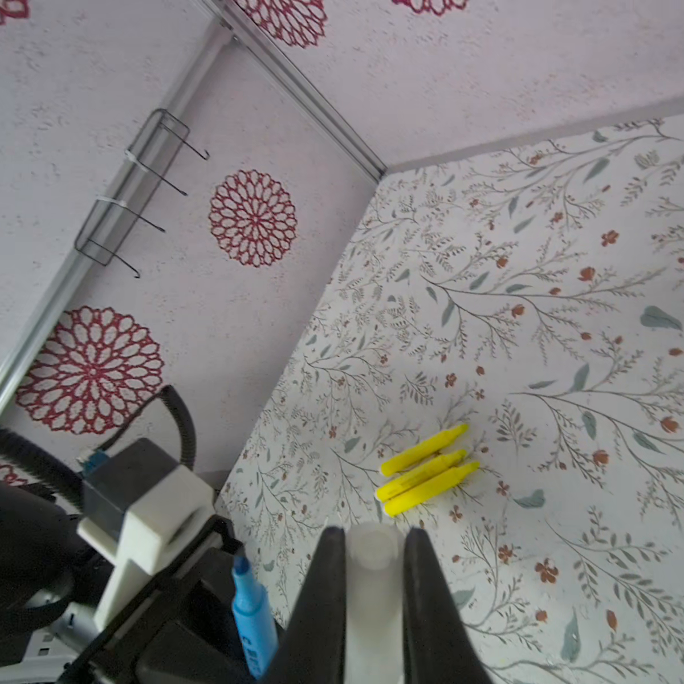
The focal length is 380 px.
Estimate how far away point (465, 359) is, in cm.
45.0
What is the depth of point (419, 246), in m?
0.607
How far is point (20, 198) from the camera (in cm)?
56.0
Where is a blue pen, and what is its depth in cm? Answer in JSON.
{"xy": [252, 611], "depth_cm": 20.4}
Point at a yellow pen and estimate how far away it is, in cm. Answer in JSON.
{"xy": [400, 461], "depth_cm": 43.7}
